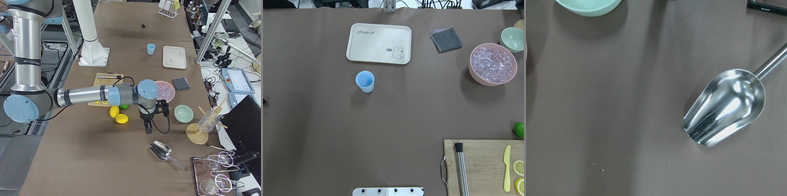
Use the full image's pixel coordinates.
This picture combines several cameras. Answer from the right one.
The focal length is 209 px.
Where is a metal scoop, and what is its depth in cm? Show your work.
Position in the image: (726, 106)
Edges: (733, 69), (760, 113)
Span in the image = sqrt((760 - 733)**2 + (113 - 69)**2) = 52 px
True span ~ 8.5 cm
Depth = focal length * true span / span in the image = 209 * 8.5 / 52 = 34.2 cm
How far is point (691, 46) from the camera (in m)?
0.386
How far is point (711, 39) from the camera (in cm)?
38.8
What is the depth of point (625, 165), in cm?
37.1
